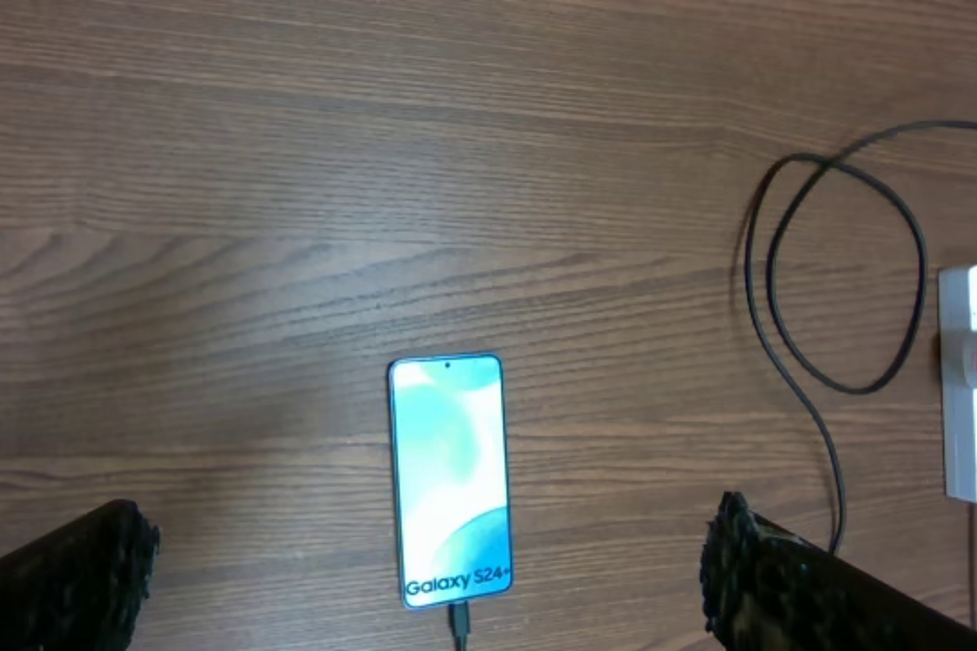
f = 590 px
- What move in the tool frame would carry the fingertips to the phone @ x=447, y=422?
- 8 mm to the right; 148 mm down; 239 mm forward
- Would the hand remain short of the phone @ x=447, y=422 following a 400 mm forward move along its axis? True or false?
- false
